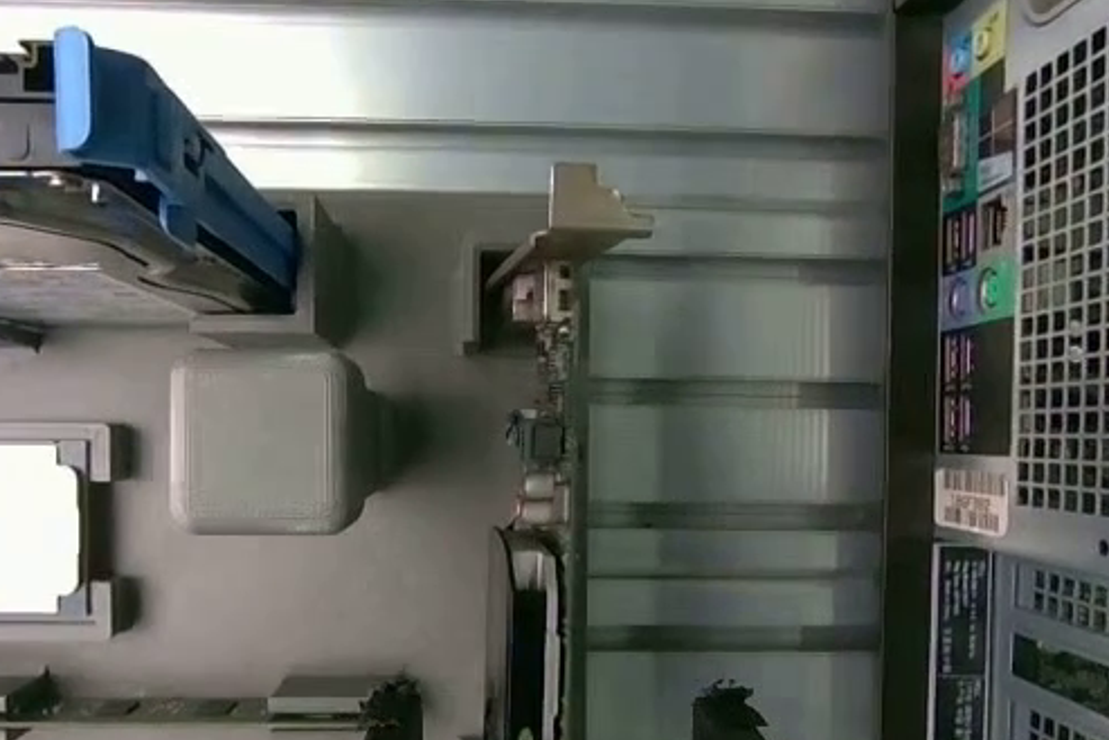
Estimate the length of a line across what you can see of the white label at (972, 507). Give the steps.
Actual size ~ 1.7 cm
Edge pixels: (972, 471), (972, 531)
Size in pixels = 531 - 471 = 60 px
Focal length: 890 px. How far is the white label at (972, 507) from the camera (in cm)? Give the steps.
Distance = focal length * actual size / size in pixels = 890 * 1.7 / 60 = 25.2 cm
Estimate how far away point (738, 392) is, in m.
0.283
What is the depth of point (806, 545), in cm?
28.5
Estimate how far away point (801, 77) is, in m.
0.279
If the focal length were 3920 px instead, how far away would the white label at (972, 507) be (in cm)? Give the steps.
Distance = focal length * actual size / size in pixels = 3920 * 1.7 / 60 = 111.1 cm
